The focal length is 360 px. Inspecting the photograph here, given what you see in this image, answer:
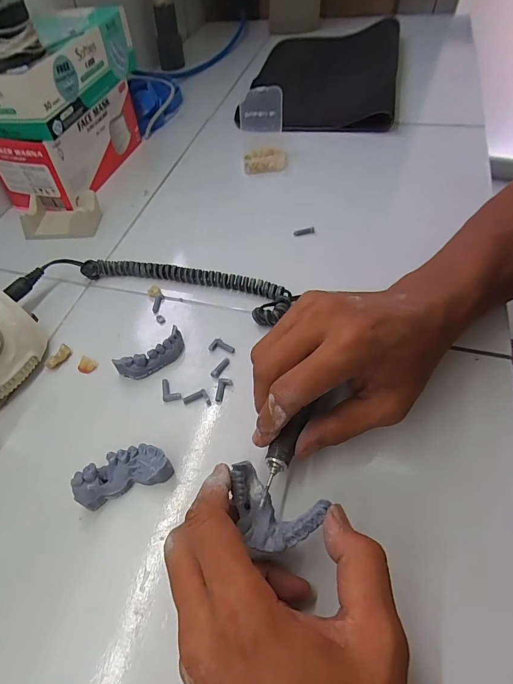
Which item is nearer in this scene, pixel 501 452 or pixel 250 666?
pixel 250 666

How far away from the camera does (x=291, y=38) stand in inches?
32.43

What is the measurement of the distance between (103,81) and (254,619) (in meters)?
0.563

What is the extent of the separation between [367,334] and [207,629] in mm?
167

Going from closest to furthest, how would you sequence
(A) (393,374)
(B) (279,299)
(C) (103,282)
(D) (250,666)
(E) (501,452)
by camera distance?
(D) (250,666)
(A) (393,374)
(E) (501,452)
(B) (279,299)
(C) (103,282)

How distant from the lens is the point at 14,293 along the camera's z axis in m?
0.332

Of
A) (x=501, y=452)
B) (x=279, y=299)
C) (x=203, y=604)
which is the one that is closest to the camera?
(x=203, y=604)

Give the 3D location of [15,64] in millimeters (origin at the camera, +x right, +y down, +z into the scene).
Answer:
(-235, -264, 354)

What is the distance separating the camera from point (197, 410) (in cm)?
28.8

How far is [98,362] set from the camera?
316mm

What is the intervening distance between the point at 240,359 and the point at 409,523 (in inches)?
6.86

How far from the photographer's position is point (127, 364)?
29.5cm

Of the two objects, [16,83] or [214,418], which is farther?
[16,83]

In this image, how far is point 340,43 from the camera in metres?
0.798

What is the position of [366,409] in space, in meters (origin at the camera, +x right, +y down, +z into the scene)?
(0.068, 0.046, 0.240)

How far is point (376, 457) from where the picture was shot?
265 mm

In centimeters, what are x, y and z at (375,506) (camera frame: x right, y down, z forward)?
(8.0, 11.5, 25.0)

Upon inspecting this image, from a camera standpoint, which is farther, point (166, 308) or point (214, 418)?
point (166, 308)

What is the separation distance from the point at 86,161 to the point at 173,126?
221mm

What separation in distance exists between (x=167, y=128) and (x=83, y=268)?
1.166 ft

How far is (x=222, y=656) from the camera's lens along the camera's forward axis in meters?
0.139

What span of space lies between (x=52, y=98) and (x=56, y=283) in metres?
0.186

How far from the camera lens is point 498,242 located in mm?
302
